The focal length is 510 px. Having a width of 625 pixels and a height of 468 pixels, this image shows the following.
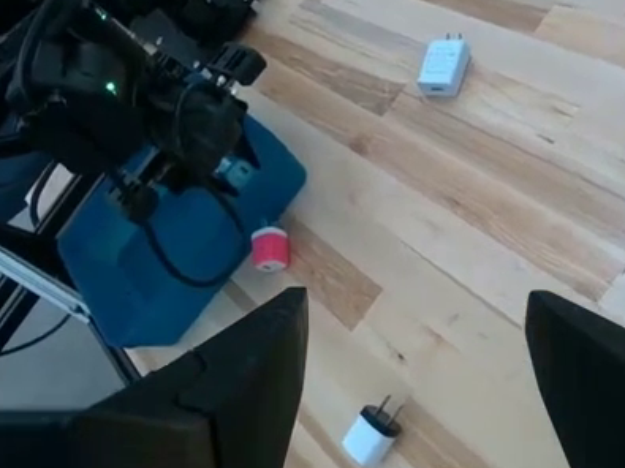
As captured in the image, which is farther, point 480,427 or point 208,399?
point 480,427

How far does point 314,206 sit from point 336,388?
0.178 meters

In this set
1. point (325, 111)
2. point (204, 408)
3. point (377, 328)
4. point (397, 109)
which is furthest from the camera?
point (325, 111)

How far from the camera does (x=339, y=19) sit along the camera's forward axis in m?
0.586

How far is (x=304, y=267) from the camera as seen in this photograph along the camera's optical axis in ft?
1.635

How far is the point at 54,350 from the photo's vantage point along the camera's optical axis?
2148 mm

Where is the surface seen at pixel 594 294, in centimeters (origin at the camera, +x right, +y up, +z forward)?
(20.3, -4.4, 35.0)

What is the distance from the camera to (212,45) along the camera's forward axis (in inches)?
26.51

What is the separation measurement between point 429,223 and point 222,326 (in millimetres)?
235

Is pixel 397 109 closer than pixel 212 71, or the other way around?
pixel 212 71

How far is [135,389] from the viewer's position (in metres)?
0.067

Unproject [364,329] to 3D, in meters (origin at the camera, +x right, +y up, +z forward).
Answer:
(0.046, -0.082, 0.442)

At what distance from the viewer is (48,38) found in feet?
1.082

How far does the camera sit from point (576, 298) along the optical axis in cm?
35.5

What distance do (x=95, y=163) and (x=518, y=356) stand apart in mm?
323

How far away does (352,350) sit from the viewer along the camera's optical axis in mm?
442

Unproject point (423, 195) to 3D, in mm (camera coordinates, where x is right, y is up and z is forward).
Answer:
(100, 35, 453)

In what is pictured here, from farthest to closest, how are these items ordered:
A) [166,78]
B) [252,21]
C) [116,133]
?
[252,21] > [166,78] > [116,133]

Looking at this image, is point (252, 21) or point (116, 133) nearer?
point (116, 133)

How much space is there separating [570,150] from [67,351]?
212.3 cm

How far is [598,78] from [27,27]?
42.3 centimetres

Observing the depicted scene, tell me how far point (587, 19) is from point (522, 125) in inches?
4.41

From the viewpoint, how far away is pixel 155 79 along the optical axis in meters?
0.402
